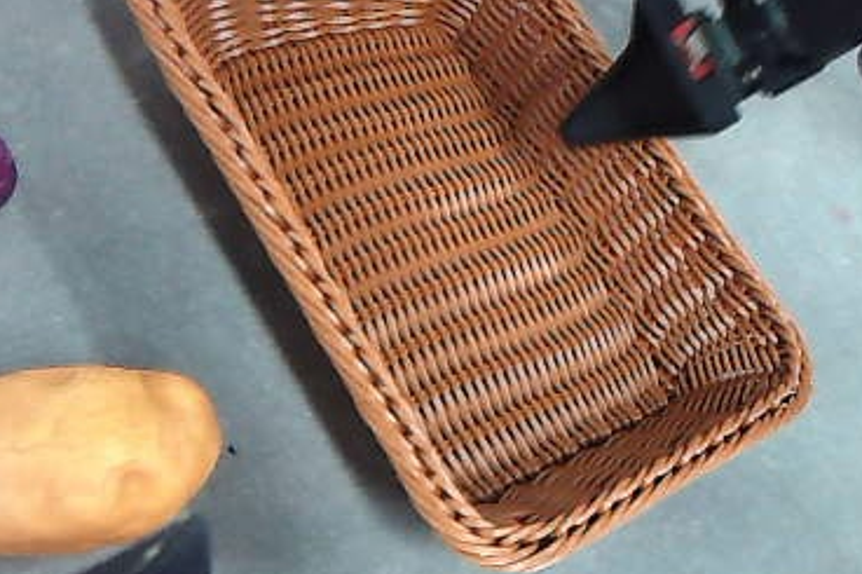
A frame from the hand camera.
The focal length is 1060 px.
Scanning this image right to left, as in Arabic, would you reach the potato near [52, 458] after or before the centre? Format: JSON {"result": "after"}
Someone sharing the camera's viewpoint is told to glance toward the potato. With 12 o'clock straight ahead, should they glance nearer 3 o'clock or 9 o'clock? Format: JSON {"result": "9 o'clock"}
